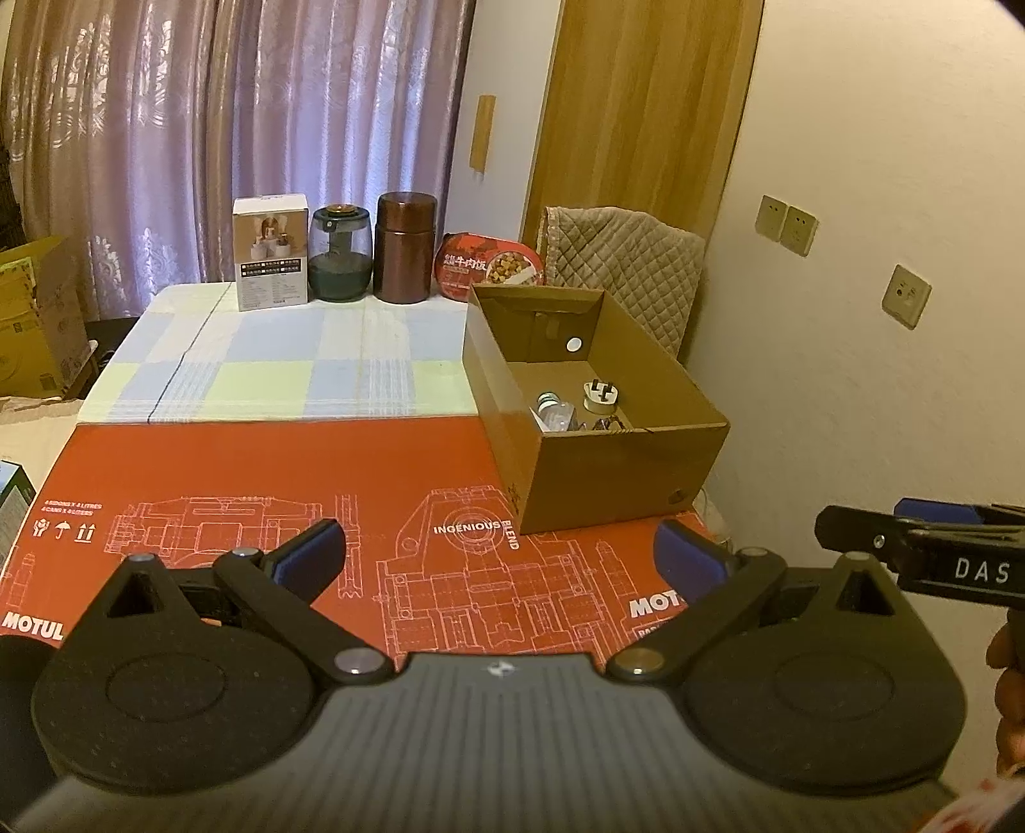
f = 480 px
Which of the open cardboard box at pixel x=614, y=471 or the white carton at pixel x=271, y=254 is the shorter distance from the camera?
open cardboard box
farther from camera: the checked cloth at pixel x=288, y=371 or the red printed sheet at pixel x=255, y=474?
checked cloth
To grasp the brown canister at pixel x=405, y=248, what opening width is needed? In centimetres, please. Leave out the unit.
11.1
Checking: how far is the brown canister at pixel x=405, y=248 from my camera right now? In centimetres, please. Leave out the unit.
81.6
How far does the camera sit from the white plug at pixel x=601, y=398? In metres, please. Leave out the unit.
0.666
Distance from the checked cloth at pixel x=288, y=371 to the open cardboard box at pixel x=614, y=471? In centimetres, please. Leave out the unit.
47.7
